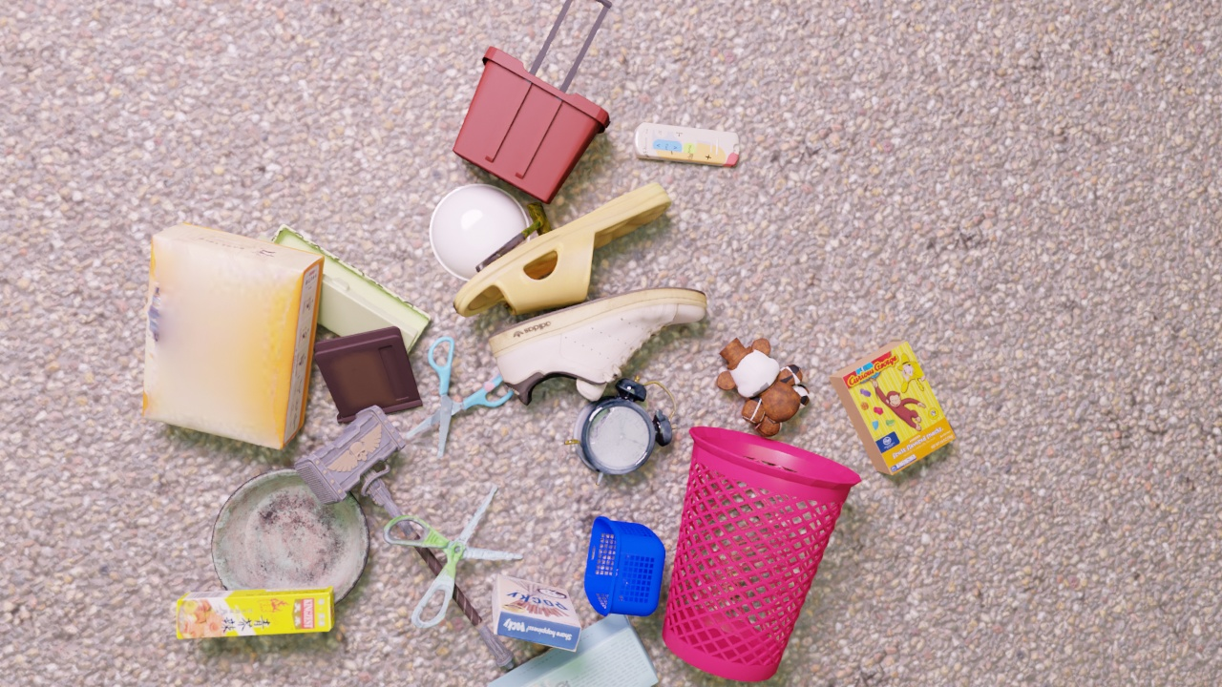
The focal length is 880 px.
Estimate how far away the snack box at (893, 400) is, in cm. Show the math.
Edges: (866, 356), (919, 459)
True size across the view ≈ 13.5 cm
Size in the image = √((919 − 866)² + (459 − 356)²) = 116 px
Distance from the camera = focal length × true size ÷ size in the image = 880 × 13.5 ÷ 116 = 102.4 cm
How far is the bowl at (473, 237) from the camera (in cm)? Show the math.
Edges: (439, 264), (514, 196)
True size across the view ≈ 10.9 cm
Size in the image = √((514 − 439)² + (264 − 196)²) = 101 px
Distance from the camera = focal length × true size ÷ size in the image = 880 × 10.9 ÷ 101 = 95.0 cm
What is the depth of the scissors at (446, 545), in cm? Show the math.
Edges: (383, 528), (497, 491)
True size across the view ≈ 12.6 cm
Size in the image = √((497 − 383)² + (528 − 491)²) = 120 px
Distance from the camera = focal length × true size ÷ size in the image = 880 × 12.6 ÷ 120 = 92.4 cm
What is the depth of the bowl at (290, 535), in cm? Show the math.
Edges: (211, 537), (369, 537)
True size across the view ≈ 16.6 cm
Size in the image = 369 − 211 = 158 px
Distance from the camera = focal length × true size ÷ size in the image = 880 × 16.6 ÷ 158 = 92.5 cm
